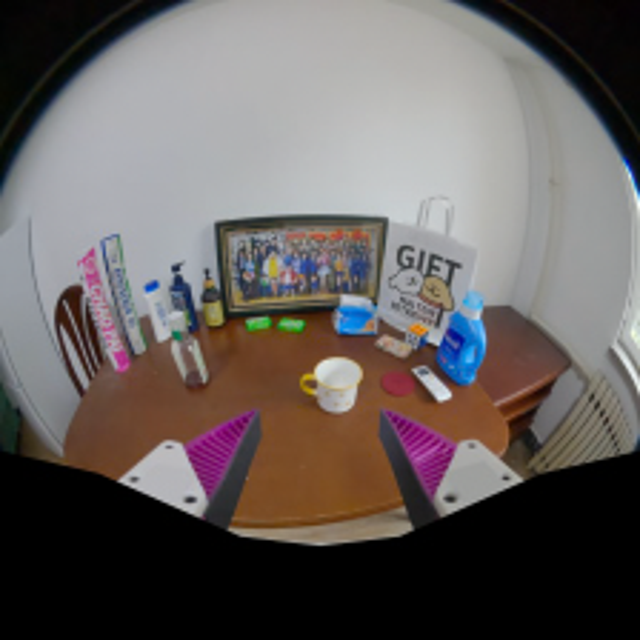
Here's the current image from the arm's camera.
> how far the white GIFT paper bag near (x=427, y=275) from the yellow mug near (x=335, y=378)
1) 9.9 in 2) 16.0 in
2
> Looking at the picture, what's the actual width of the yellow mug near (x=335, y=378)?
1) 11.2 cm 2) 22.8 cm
1
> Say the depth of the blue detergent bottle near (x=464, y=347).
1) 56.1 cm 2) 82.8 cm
1
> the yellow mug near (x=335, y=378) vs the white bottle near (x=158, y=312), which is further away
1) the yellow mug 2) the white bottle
2
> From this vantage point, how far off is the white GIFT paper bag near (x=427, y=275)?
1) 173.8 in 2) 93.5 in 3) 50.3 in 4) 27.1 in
4
